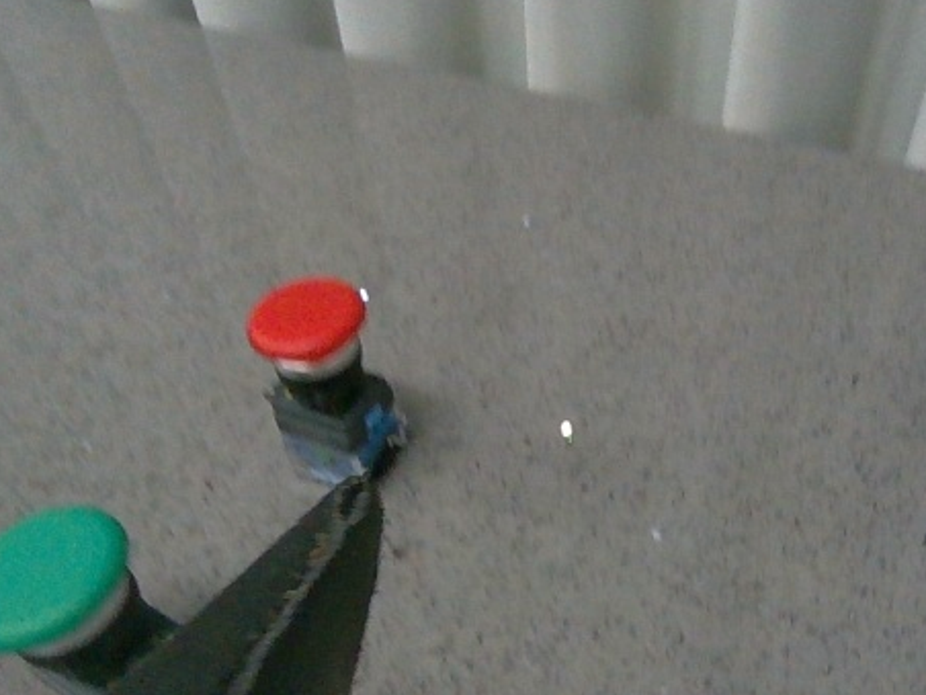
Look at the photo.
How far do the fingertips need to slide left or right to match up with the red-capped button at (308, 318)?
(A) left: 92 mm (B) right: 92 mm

A

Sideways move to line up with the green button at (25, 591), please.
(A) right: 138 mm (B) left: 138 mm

B

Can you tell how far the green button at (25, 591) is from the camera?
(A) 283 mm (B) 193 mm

B

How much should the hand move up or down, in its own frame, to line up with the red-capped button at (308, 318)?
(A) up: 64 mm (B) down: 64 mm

B

